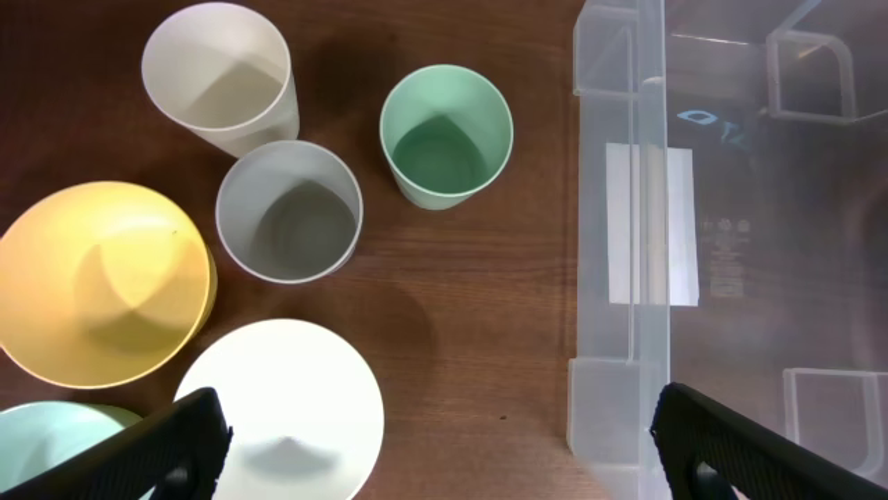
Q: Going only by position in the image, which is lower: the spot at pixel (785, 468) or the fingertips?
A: the spot at pixel (785, 468)
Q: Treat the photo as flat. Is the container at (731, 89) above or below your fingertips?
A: above
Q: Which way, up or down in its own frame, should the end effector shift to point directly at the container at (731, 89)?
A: up
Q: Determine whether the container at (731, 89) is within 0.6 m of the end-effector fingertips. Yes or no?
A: yes
